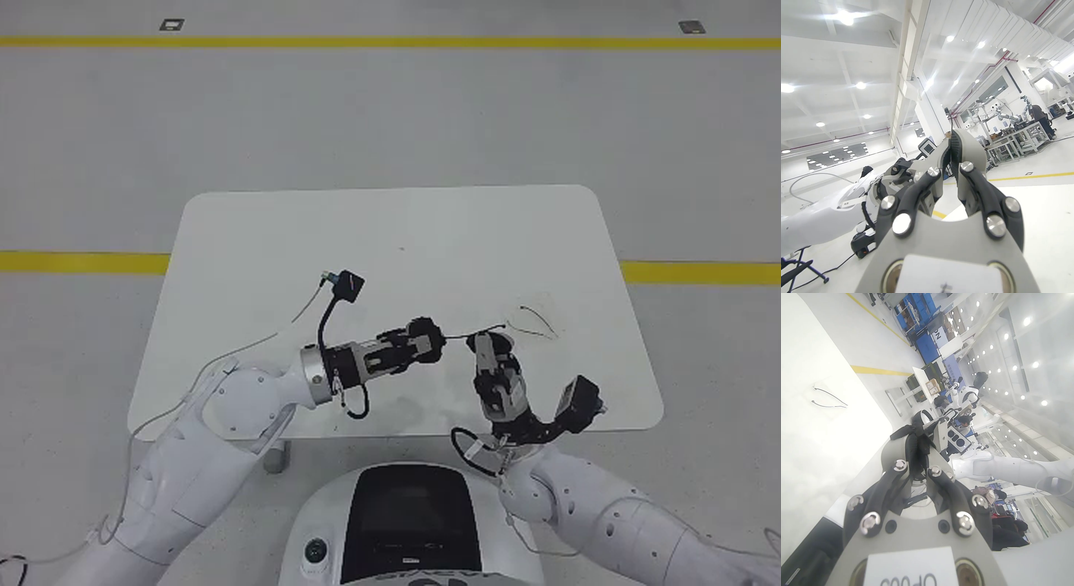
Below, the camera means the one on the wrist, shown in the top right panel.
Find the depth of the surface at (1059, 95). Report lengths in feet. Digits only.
13.4
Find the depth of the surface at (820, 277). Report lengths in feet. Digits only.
8.5
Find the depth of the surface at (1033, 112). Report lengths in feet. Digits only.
10.8
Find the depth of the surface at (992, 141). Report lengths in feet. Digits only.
12.9
